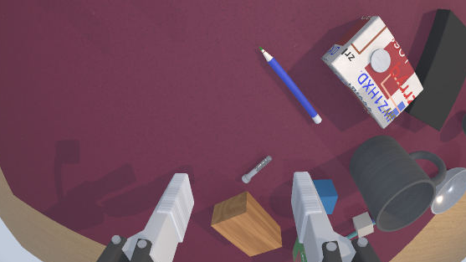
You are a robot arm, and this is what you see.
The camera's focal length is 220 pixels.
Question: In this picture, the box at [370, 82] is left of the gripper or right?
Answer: Right!

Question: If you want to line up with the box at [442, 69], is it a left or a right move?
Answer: Right for the box at [442, 69].

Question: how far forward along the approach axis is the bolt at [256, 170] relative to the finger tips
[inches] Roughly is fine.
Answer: 3 inches more.

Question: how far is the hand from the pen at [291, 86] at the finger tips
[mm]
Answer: 103 millimeters.

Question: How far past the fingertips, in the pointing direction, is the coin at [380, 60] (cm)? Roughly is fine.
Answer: Roughly 5 centimeters.

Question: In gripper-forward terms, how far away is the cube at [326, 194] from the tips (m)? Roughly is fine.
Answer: 0.07 meters more.

